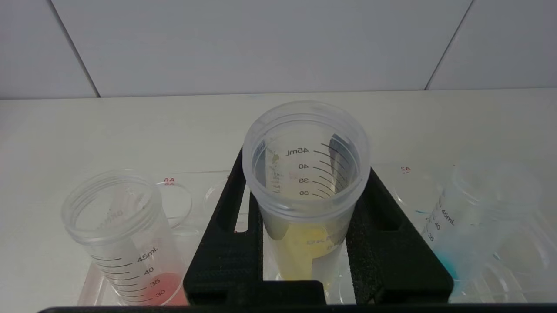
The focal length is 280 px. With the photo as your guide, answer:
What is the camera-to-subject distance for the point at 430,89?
0.352 metres

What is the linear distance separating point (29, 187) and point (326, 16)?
31.3cm

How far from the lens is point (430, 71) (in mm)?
330

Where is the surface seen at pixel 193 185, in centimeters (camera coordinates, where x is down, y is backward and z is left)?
(2.8, -25.3, 7.4)

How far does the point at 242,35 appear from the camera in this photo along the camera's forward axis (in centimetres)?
27.9

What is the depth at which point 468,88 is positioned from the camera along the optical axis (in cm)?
35.2

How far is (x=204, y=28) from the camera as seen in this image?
0.272 meters

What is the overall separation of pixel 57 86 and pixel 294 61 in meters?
0.264

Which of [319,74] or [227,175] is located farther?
[319,74]

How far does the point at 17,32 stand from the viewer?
26.0 cm

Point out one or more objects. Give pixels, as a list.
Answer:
- red tube [124, 238]
- yellow tube [307, 183]

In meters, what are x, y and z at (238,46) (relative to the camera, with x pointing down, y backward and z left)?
(-0.111, -0.289, 0.039)

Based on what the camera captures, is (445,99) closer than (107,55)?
No

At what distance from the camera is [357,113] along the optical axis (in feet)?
1.061

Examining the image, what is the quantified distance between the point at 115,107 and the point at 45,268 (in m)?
0.177

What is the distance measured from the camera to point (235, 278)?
66 mm

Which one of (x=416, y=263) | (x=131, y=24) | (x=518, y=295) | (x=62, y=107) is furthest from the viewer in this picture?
(x=62, y=107)

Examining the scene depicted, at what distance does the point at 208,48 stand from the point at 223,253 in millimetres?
261
